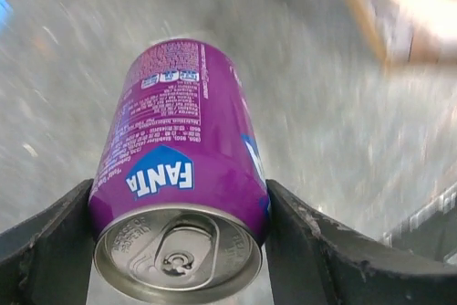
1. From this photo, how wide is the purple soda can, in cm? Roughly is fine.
6 cm
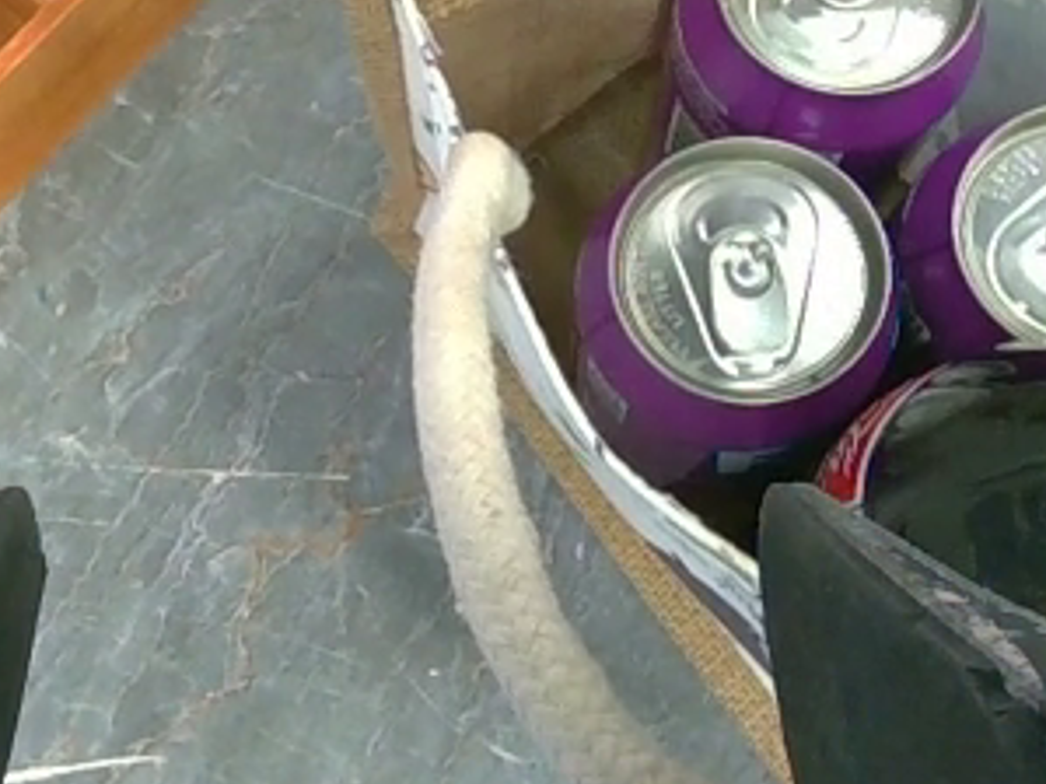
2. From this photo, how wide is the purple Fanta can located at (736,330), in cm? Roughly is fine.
6 cm
